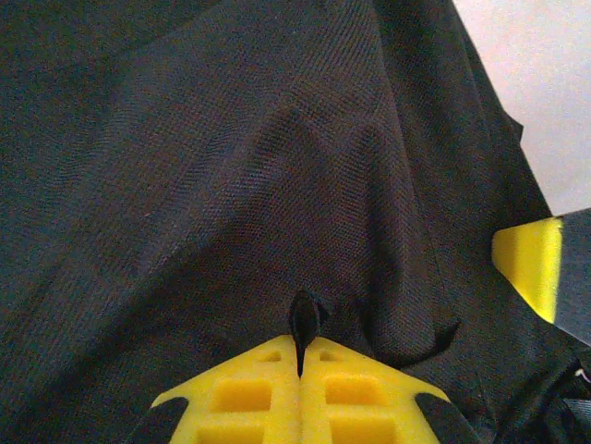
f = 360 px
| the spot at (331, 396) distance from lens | 2.8 inches |
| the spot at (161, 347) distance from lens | 4.5 inches |
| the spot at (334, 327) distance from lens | 4.8 inches |
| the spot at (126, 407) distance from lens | 4.3 inches |
